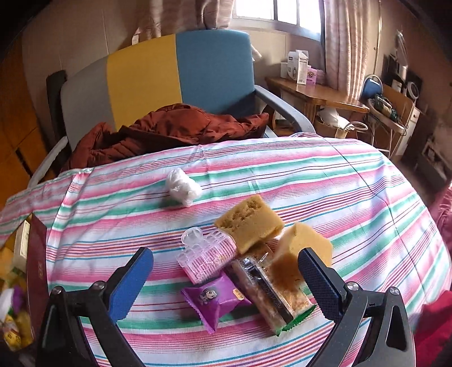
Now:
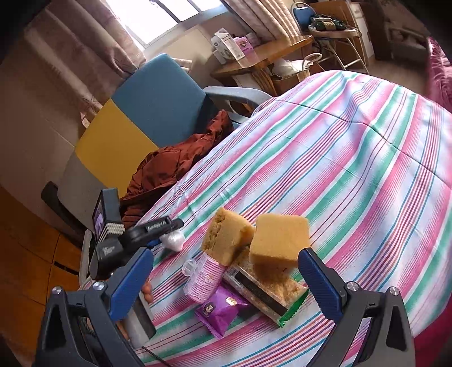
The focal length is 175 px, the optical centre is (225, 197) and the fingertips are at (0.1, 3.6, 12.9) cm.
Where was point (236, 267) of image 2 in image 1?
[252, 260]
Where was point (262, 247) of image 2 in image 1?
[293, 251]
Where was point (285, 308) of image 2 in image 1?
[292, 317]
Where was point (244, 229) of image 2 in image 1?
[278, 227]
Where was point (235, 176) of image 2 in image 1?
[269, 176]
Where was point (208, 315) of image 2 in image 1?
[206, 301]
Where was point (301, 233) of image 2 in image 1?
[327, 254]
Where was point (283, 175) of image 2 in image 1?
[313, 201]
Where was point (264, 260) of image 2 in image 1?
[283, 264]
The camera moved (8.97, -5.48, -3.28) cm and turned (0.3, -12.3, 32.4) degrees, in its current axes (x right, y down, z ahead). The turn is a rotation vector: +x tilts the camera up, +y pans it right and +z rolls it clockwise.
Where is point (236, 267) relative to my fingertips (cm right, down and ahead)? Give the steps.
Match in image 1: (252, 260)
Lens distortion: small
Without the rotation = (252, 260) rotated by (-0.3, 12.3, -32.4) degrees = (324, 229)
Shift in x = 324 - 236 = 88 px
Pixels from centre = 324 - 225 = 99 px
Depth = (focal length · move right - pixels from centre · move ahead) / shift = (175 · 8.97 - 99 · (-3.28)) / 88 = (1569.75 - (-324.72)) / 88 = 1894.47 / 88 = 21.5 cm
Right of the camera ≈ 1.5 cm
Down from the camera ≈ 9.1 cm
From the fingertips = (right, down, depth) - fingertips = (1.5, 9.1, 21.5) - (0.1, 3.6, 12.9) = (1.4, 5.5, 8.6) cm
Between the fingers? no
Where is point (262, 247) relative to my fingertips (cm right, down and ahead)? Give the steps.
Match in image 1: (293, 251)
Lens distortion: too large to triangulate
Estimated depth ≈ 17.5 cm
Right of the camera ≈ 4.0 cm
Down from the camera ≈ 5.2 cm
From the fingertips = (right, down, depth) - fingertips = (4.0, 5.2, 17.5) - (0.1, 3.6, 12.9) = (3.9, 1.6, 4.6) cm
Between the fingers? no
